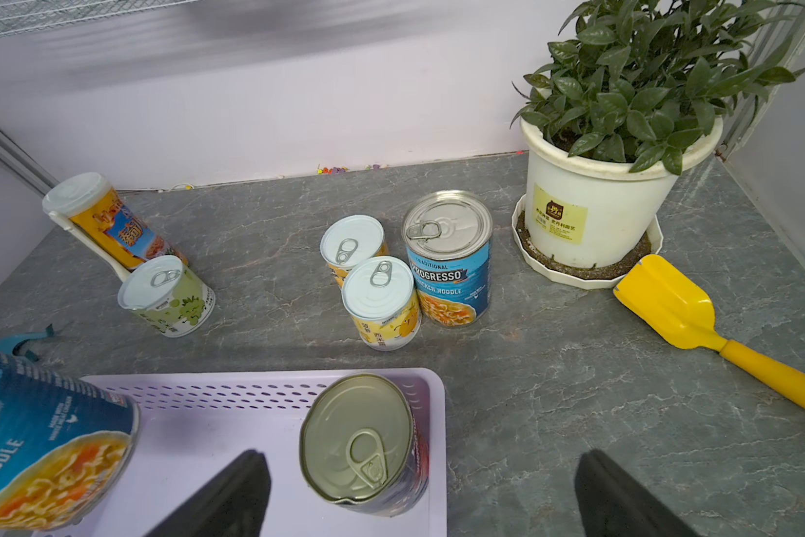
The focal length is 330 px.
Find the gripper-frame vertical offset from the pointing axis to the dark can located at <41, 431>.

Down: 6.2 cm.

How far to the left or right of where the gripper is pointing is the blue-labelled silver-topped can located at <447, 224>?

Right: 2.4 cm.

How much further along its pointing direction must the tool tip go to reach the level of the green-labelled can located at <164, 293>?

26.2 cm.

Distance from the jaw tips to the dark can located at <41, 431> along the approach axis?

6.5 cm.

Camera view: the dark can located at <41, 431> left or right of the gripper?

Left.

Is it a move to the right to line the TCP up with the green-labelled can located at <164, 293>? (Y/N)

N.

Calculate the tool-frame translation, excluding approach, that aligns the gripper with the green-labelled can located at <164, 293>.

Left: 29.0 cm / down: 8.6 cm.

